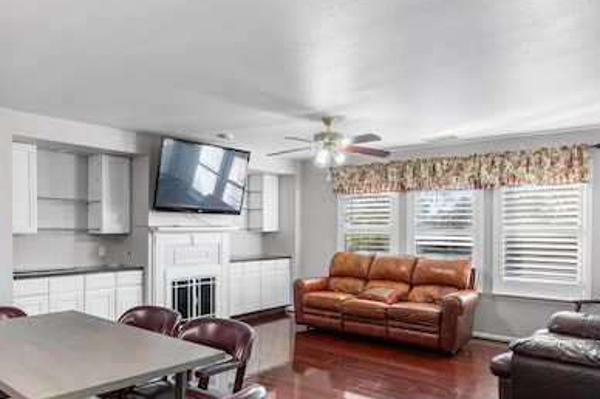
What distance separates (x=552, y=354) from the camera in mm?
3370

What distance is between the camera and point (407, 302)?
236 inches

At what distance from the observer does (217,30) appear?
9.03ft

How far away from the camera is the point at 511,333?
613cm

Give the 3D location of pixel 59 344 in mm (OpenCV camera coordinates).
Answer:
(-1231, 741, 2311)

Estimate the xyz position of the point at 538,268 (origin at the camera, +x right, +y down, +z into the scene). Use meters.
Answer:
(2.74, 0.82, 6.06)

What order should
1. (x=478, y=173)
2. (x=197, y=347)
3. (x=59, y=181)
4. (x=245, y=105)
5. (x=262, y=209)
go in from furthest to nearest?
(x=262, y=209), (x=478, y=173), (x=59, y=181), (x=245, y=105), (x=197, y=347)

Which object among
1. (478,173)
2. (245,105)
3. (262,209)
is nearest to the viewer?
(245,105)

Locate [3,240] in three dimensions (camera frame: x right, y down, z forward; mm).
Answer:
(-2789, 384, 4227)

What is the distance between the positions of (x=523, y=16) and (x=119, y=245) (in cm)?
482

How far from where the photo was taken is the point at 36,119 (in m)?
4.53

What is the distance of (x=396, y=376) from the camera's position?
182 inches

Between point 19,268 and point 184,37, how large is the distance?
356 cm

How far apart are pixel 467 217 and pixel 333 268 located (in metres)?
1.86

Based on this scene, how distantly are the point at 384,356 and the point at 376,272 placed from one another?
147 centimetres

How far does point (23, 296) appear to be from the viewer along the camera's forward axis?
14.4ft

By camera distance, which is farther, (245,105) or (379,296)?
(379,296)

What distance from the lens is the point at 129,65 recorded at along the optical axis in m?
3.28

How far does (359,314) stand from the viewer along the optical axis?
19.3ft

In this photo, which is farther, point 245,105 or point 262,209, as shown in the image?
point 262,209

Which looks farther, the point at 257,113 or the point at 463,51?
the point at 257,113

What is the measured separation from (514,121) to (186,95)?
334cm

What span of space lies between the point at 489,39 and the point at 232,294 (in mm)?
4831
